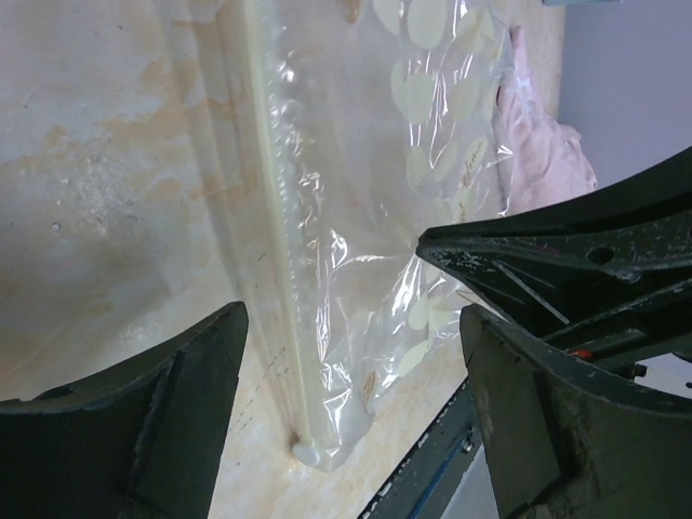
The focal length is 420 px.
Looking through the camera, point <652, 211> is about 16 centimeters away.
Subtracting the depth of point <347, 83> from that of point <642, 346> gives -5 centimeters.
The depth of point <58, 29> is 12 centimeters.
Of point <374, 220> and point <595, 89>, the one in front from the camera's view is point <374, 220>.
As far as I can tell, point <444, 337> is 39 centimeters from the camera.
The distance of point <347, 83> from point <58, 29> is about 14 centimeters.
